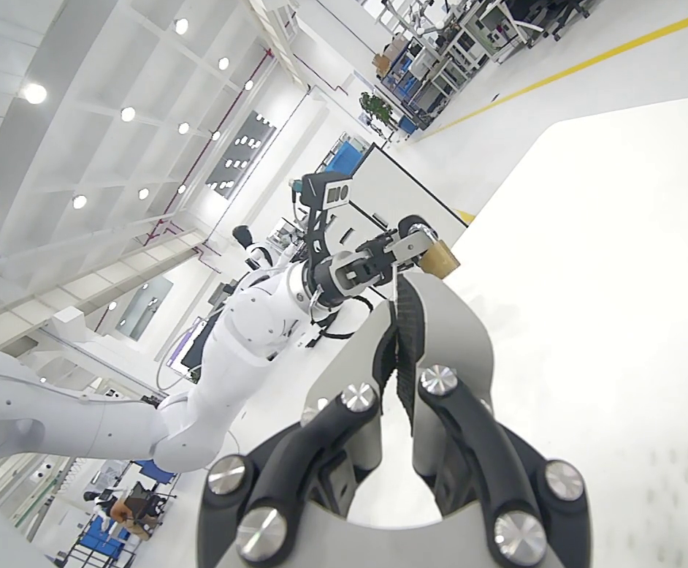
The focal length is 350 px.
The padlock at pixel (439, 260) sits 36.0 cm from the camera.
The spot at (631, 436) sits 19.7 cm from the camera.
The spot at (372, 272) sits 37.4 cm from the camera.
